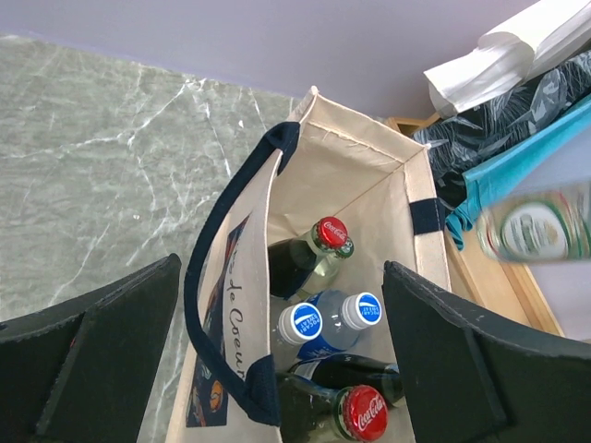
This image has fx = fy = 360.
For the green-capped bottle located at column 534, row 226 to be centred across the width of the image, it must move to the left.
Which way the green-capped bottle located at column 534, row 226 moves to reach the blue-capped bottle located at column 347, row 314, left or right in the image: left.
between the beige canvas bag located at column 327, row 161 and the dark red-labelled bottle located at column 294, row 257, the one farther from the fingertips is the beige canvas bag.
